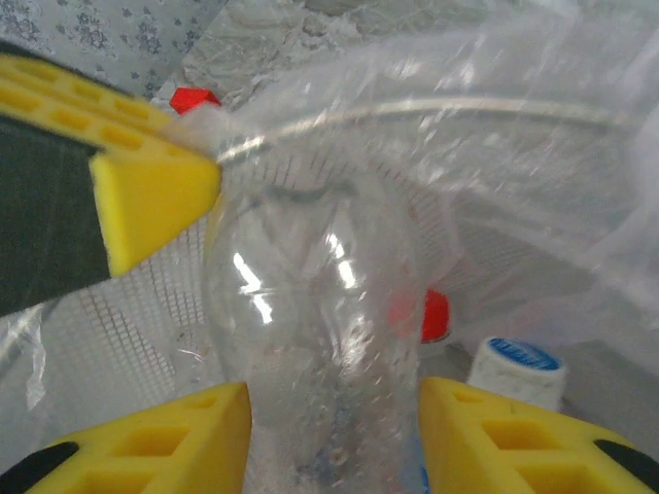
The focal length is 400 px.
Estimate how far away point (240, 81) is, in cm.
56.4
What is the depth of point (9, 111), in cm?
9.0
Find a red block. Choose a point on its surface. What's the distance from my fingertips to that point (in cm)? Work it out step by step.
Where the fingertips would meet: at (335, 399), depth ≈ 9.3 cm
Red block: at (186, 98), depth ≈ 53.9 cm
Forward = object depth − fingertip depth = 53.9 − 9.3 = 44.6 cm
Right of the fingertips ≈ -19.5 cm
Down from the fingertips ≈ -23.7 cm
Total distance = √(forward² + right² + down²) = √(44.6² + (-19.5)² + (-23.7)²) = 54.1 cm
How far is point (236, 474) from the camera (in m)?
0.08
